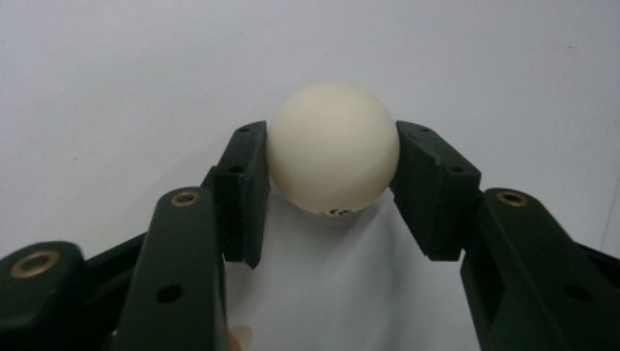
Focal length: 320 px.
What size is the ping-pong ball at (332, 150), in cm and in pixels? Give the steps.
True size ≈ 3.4 cm
Opposite edges: (332, 82), (332, 215)
Size in the image = 215 − 82 = 133 px
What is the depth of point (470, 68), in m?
0.156
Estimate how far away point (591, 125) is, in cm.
15.4
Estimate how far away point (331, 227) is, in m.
0.108
